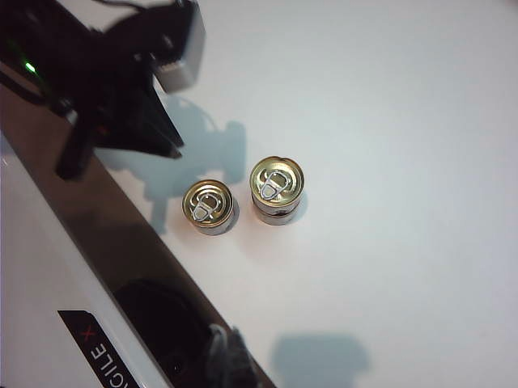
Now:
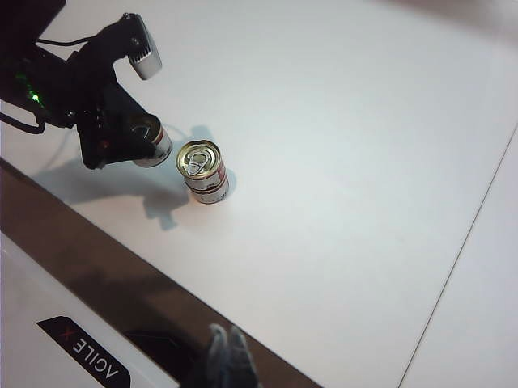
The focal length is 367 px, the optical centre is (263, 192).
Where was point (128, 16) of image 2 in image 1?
moved
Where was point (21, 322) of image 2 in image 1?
[41, 304]
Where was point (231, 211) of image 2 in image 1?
[294, 240]
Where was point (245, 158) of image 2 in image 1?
[323, 179]
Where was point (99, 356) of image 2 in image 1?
[117, 369]
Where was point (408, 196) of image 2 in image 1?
[505, 283]
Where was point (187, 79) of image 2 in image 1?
[276, 60]
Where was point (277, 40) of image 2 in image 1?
[393, 35]
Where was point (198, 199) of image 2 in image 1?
[261, 218]
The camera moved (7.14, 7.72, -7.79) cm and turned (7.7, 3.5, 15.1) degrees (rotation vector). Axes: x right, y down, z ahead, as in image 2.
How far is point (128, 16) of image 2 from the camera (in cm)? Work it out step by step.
Same point in image 1: it moved, so can't triangulate
Depth by eye ≈ 33.5 cm
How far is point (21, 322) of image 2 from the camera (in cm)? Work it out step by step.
Same point in image 1: (41, 304)
Lens distortion: small
Without the rotation = (41, 304) rotated by (-7.7, -3.5, -15.1) degrees = (42, 430)
Disparity in y = 430 - 322 = 108 px
Pixels from centre = 430 - 192 = 238 px
Depth = (focal length * move down - pixels from centre * move ahead) / disparity = (367 * 7.72 - 238 * (-7.79)) / 108 = (2833.24 - (-1854.02)) / 108 = 4687.26 / 108 = 43.4 cm
